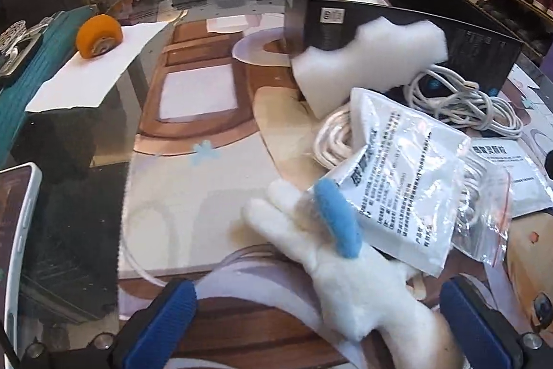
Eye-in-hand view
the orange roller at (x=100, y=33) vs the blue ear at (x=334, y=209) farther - The orange roller
